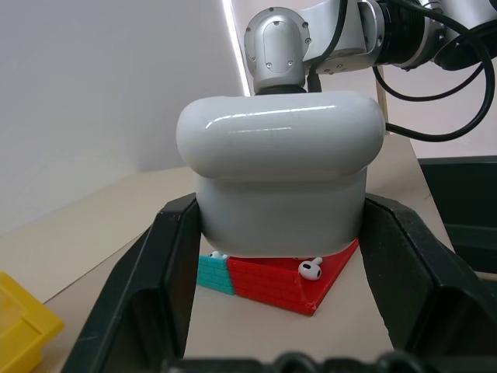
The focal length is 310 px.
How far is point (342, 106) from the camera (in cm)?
7.3
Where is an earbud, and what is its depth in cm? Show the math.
Position in the image: (309, 270)
Edges: (298, 268), (320, 268)
Apparent size = 320 - 298 = 22 px
Real size ~ 1.7 cm
Depth = focal length * real size / apparent size = 310 * 1.7 / 22 = 24.0 cm
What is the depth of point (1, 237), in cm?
58.6
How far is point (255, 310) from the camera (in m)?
0.22
